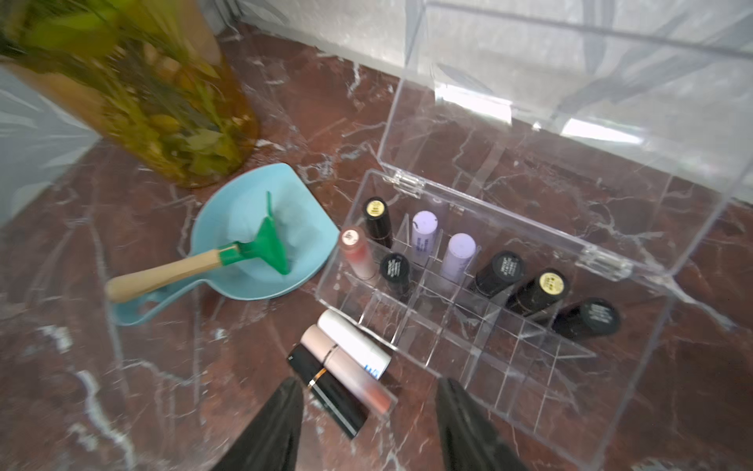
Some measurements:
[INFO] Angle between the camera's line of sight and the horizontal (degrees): 65
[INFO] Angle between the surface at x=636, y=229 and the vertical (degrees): 90
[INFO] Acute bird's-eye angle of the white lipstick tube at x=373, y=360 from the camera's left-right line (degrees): 36
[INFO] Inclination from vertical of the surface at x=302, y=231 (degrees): 89
